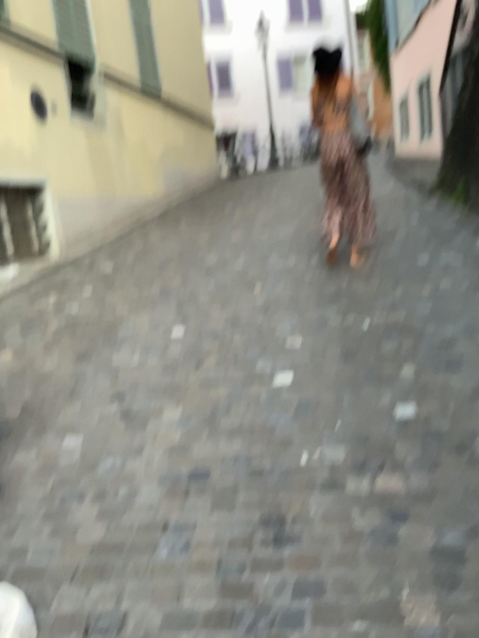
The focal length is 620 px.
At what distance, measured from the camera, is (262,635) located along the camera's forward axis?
1.58 meters

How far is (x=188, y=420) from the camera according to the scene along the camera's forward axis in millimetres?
2734

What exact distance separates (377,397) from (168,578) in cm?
131

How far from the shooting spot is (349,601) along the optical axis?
1.71 metres

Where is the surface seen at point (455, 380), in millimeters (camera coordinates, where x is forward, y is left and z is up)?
(2858, -990, -284)

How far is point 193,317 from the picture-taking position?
3.75m

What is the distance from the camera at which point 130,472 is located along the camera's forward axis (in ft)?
7.95

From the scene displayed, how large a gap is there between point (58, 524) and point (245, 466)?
70 centimetres

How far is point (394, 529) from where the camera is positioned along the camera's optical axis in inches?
78.2

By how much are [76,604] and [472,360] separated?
2.12 meters

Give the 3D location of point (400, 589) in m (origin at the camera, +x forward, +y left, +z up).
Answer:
(1.75, -0.45, -0.76)

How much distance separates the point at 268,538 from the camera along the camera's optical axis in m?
1.97

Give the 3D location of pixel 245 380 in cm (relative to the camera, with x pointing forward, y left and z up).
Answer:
(305, -3, -30)

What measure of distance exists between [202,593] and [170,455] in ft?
2.57

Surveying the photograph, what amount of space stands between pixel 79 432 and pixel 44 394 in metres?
0.55

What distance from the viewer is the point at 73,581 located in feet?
6.09

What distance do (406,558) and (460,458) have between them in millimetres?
593

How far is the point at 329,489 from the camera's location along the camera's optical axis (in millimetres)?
2181
